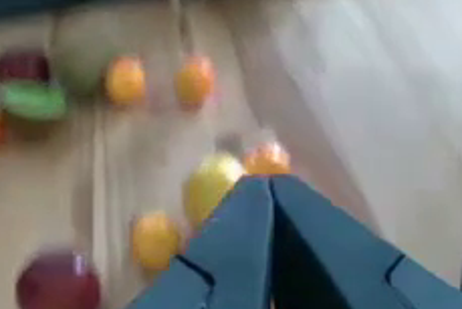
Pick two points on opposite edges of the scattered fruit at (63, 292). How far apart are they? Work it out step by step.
True size ≈ 4.4 cm
Opposite edges: (17, 292), (99, 292)
Size in pixels = 99 - 17 = 82 px
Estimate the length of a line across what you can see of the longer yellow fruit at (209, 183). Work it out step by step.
True size ≈ 4.4 cm
Opposite edges: (186, 212), (231, 156)
Size in pixels = sqrt((231 - 186)^2 + (212 - 156)^2) = 72 px
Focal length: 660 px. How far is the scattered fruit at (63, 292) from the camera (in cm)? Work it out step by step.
Distance from the camera = focal length * true size / size in pixels = 660 * 4.4 / 82 = 35.4 cm
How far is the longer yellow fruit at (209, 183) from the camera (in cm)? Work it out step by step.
Distance from the camera = focal length * true size / size in pixels = 660 * 4.4 / 72 = 40.3 cm
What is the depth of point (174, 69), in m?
0.552
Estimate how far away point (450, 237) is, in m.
0.384
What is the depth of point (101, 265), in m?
0.402
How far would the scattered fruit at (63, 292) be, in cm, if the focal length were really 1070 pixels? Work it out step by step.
Distance from the camera = focal length * true size / size in pixels = 1070 * 4.4 / 82 = 57.4 cm
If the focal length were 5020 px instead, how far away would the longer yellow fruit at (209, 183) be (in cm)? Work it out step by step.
Distance from the camera = focal length * true size / size in pixels = 5020 * 4.4 / 72 = 306.8 cm
